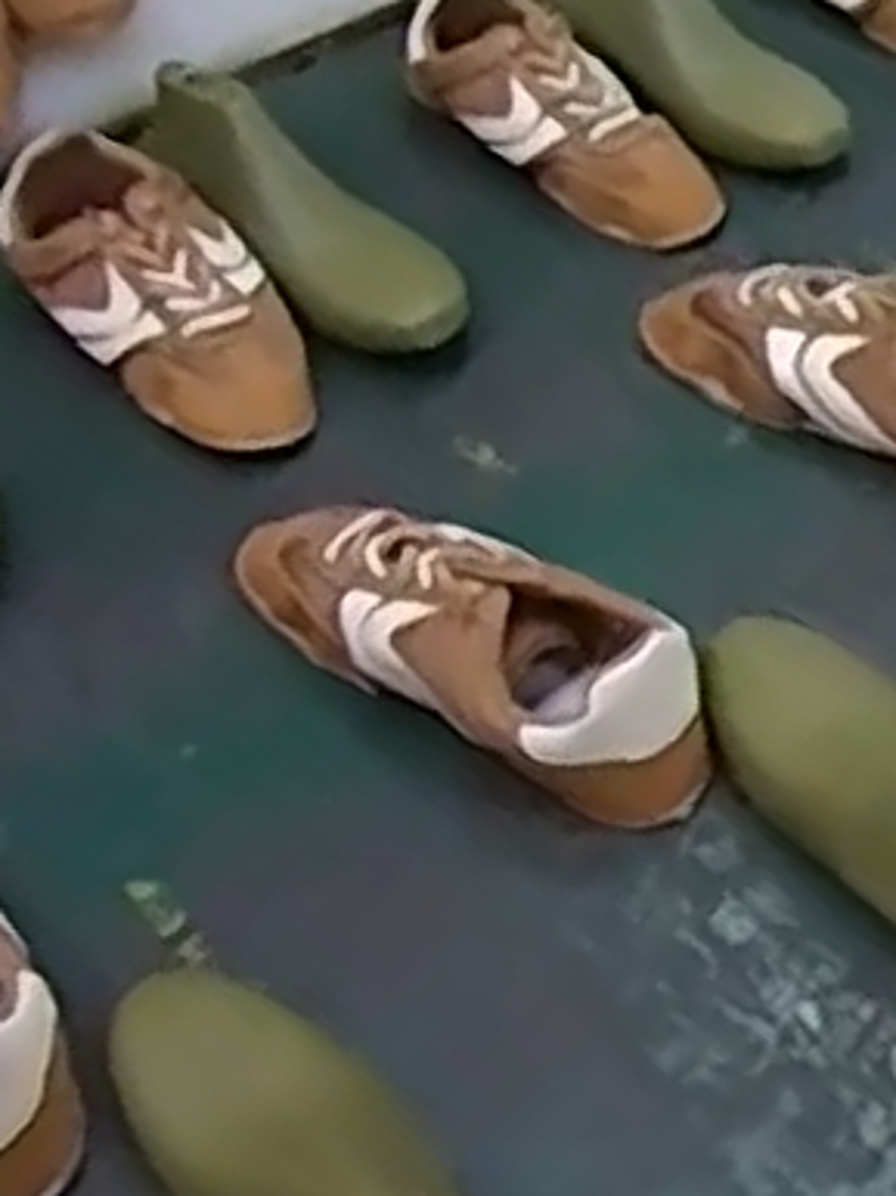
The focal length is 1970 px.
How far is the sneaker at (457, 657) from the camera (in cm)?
85.0
